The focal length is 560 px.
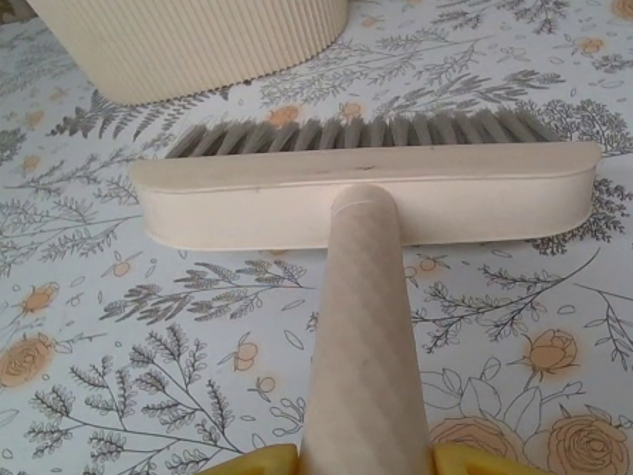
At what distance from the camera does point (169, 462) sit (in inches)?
8.85

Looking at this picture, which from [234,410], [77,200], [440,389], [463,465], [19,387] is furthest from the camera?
[77,200]

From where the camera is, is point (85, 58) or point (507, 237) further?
point (85, 58)

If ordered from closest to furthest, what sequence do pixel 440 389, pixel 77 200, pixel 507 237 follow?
pixel 507 237, pixel 440 389, pixel 77 200

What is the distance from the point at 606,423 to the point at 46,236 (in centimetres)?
31.4

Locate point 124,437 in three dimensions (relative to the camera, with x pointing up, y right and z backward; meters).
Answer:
(-0.086, -0.082, -0.239)

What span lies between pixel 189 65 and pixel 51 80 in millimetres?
165

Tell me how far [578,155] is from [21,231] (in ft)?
1.052

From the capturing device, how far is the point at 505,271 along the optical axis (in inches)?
9.35

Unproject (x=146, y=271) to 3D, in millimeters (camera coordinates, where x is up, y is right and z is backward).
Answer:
(-18, -89, -300)

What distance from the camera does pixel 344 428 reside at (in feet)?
0.279

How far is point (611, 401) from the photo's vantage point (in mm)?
190

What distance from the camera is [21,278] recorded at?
324mm

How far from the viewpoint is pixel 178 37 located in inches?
14.24

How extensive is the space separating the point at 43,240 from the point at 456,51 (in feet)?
0.914

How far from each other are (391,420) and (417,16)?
35.9cm

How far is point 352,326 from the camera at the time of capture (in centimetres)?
10.8

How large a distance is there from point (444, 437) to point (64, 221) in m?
0.262

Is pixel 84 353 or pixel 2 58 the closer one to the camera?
pixel 84 353

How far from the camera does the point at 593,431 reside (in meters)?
0.185

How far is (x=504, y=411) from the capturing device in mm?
199

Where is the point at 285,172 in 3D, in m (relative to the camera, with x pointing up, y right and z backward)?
(0.020, -0.009, -0.175)

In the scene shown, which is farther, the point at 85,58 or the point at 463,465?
the point at 85,58
